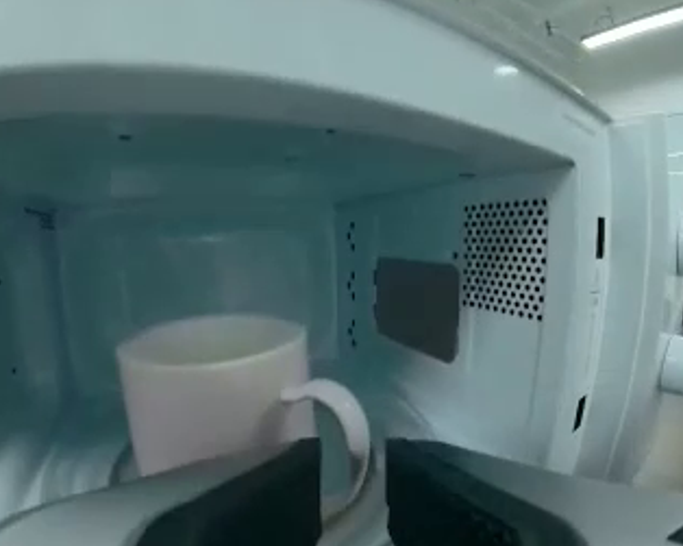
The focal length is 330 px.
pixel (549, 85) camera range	11.4 centimetres
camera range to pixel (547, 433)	14.6 centimetres
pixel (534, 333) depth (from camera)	15.2 centimetres
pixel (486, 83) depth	9.7 centimetres
